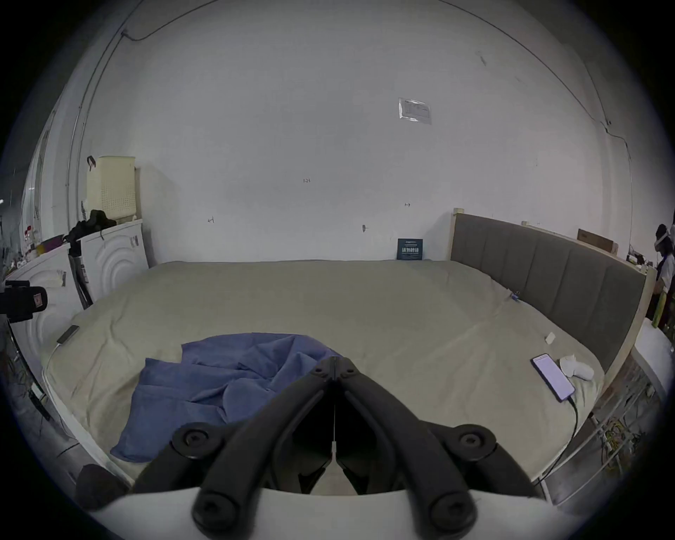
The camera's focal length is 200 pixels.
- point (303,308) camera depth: 0.630 m
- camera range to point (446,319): 0.545 m
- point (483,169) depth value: 1.075 m
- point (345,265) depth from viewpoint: 1.081 m
